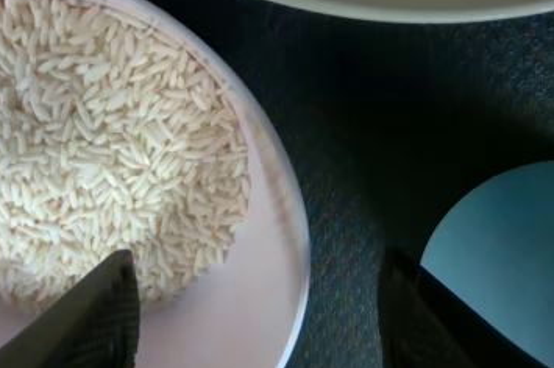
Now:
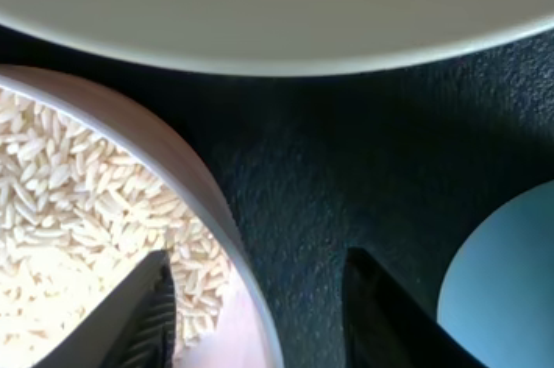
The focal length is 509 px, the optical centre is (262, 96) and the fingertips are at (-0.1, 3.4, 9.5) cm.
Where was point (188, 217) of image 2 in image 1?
[219, 154]
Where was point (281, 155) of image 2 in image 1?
[305, 112]
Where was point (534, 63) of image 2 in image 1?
[530, 59]
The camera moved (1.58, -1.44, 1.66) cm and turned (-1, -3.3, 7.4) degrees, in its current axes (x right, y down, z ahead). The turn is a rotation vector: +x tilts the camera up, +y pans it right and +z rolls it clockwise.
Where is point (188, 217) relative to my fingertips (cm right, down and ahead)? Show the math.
In image 1: (219, 154)
Lens distortion: small
With the camera's turn undone = (219, 154) rotated by (1, 3.3, -7.4) degrees = (256, 148)
Disparity in y = 148 - 217 = -69 px
Pixels from centre = 148 - 96 = 52 px
Depth = (focal length × move down - pixels from centre × move ahead) / disparity = (509 × (-1.44) - 52 × 1.66) / (-69) = (-732.96 - 86.32) / (-69) = -819.28 / (-69) = 11.9 cm
Right of the camera = (x - centre x) × depth / focal length = (188 - 262) × 11.9 / 509 = -1.7 cm
Down from the camera = (y - centre y) × depth / focal length = (217 - 96) × 11.9 / 509 = 2.8 cm
Offset = (right, down, depth) - fingertips = (-1.7, 2.8, 11.9) - (-0.1, 3.4, 9.5) = (-1.6, -0.6, 2.4) cm
Between the fingers? no
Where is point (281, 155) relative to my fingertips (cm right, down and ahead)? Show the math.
In image 1: (305, 112)
Lens distortion: small
With the camera's turn undone = (305, 112) rotated by (1, 3.3, -7.4) degrees = (336, 96)
Disparity in y = 96 - 155 = -59 px
Pixels from centre = 96 - 96 = 0 px
Depth = (focal length × move down - pixels from centre × move ahead) / disparity = (509 × (-1.44) - 0 × 1.66) / (-59) = (-732.96 - 0) / (-59) = -732.96 / (-59) = 12.4 cm
Right of the camera = (x - centre x) × depth / focal length = (281 - 262) × 12.4 / 509 = 0.5 cm
Down from the camera = (y - centre y) × depth / focal length = (155 - 96) × 12.4 / 509 = 1.4 cm
Offset = (right, down, depth) - fingertips = (0.5, 1.4, 12.4) - (-0.1, 3.4, 9.5) = (0.6, -2.0, 2.9) cm
Between the fingers? no
